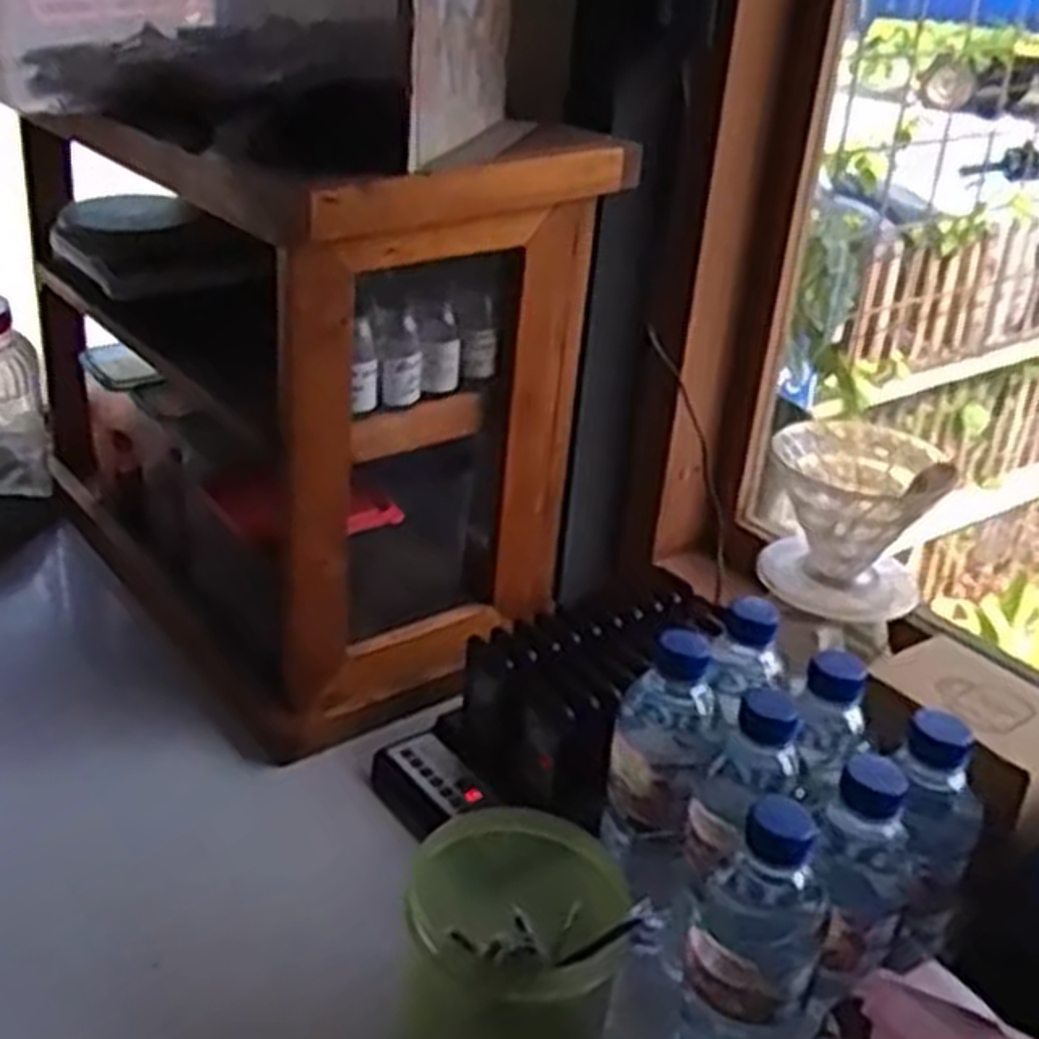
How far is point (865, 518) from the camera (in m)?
0.76
